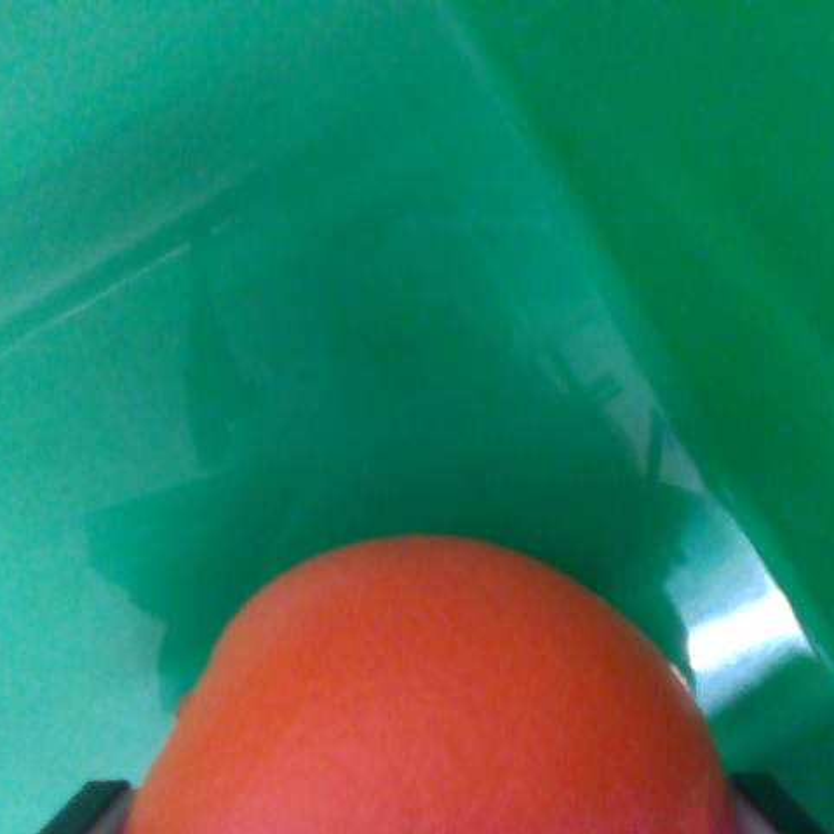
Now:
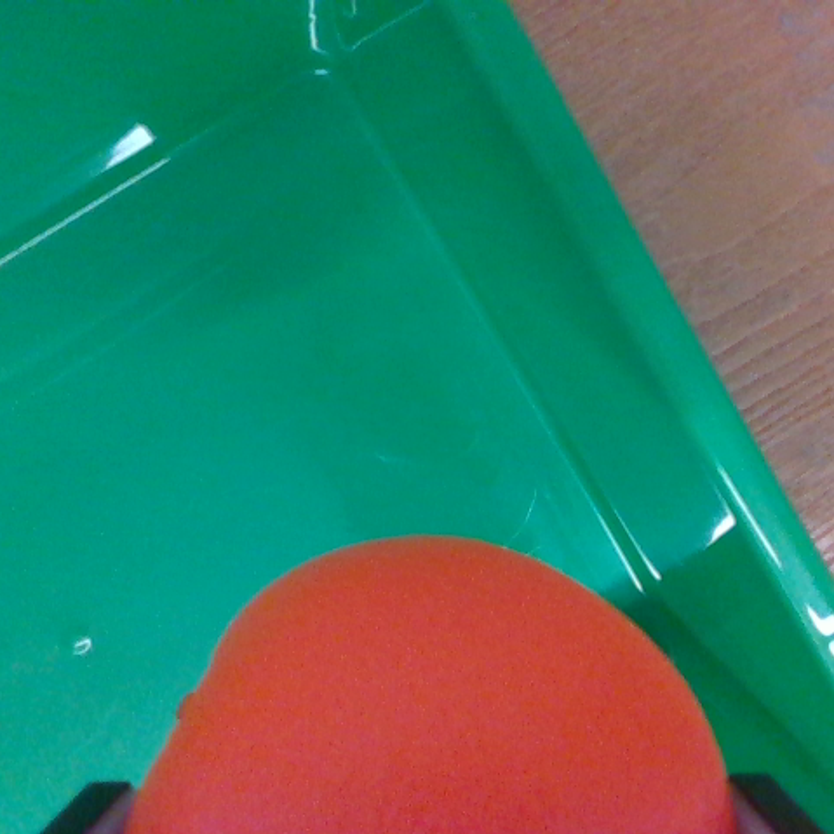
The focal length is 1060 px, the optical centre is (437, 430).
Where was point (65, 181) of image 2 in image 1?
out of view
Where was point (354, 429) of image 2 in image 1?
[193, 325]
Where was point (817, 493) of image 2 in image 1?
out of view
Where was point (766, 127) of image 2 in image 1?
out of view
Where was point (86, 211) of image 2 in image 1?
out of view
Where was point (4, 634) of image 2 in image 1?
out of view
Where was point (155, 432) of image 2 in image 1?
out of view
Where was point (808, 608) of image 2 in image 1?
out of view
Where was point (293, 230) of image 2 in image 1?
out of view
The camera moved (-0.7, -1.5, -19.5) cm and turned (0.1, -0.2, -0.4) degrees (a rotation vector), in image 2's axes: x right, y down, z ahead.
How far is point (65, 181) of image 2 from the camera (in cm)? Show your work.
In image 1: out of view, so can't triangulate
Depth: about 31.9 cm
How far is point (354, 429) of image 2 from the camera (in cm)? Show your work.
In image 1: (193, 325)
Lens distortion: small
Without the rotation = (193, 325) rotated by (-0.1, 0.2, 0.4) degrees = (198, 325)
Disparity in x = 198 - 354 = -156 px
Pixels from centre = 198 - 437 = -239 px
Depth = (focal length * move right - pixels from centre * move ahead) / disparity = (1060 * (-0.7) - (-239) * (-19.5)) / (-156) = (-742 - 4660.5) / (-156) = -5402.5 / (-156) = 34.6 cm
